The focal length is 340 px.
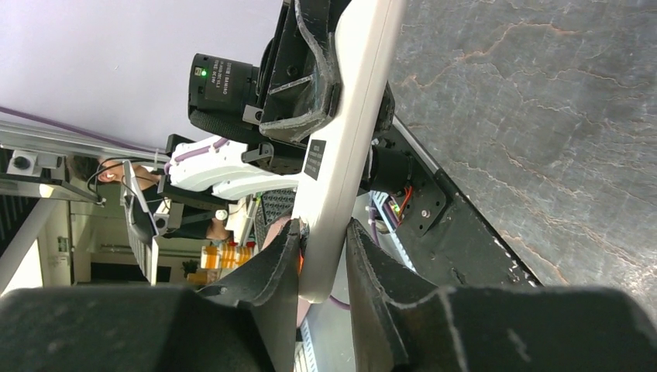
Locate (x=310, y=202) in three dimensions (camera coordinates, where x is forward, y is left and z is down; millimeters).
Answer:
(141, 7, 7)

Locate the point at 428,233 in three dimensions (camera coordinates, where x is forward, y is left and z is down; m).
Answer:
(0.425, -0.129, 0.060)

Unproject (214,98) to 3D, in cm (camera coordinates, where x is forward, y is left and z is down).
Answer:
(26.7, 8.9, -7.1)

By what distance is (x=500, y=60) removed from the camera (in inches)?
14.41

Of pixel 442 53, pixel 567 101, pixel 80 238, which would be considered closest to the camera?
pixel 567 101

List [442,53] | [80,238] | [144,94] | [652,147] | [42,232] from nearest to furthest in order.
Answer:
[652,147] → [442,53] → [144,94] → [42,232] → [80,238]

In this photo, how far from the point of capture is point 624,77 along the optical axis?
0.845ft

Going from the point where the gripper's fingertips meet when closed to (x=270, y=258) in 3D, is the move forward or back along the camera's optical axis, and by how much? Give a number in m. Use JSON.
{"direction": "back", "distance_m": 0.053}

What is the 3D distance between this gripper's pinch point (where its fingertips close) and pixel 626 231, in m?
0.24

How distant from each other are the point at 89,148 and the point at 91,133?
29mm

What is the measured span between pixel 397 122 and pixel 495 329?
1.713 feet

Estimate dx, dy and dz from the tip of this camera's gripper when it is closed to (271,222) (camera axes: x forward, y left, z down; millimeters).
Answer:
(765, 150, 82)

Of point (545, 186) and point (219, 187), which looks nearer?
point (545, 186)

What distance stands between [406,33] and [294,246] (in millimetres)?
530

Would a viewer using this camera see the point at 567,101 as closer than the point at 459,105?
Yes

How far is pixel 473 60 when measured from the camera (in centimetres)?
40.2

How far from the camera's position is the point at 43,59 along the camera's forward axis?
22.05 inches

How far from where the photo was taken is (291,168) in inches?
13.95

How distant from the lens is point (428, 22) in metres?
0.50

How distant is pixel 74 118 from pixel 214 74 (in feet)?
1.76

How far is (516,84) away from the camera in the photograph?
1.128 ft

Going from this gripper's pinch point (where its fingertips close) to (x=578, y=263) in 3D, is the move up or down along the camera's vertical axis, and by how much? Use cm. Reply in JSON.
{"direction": "down", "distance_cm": 4.4}

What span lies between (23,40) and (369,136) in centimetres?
68.7

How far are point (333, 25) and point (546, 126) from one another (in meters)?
0.24

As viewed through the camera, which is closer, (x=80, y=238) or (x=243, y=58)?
(x=243, y=58)

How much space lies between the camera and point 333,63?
0.468ft

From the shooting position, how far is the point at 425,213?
1.394ft
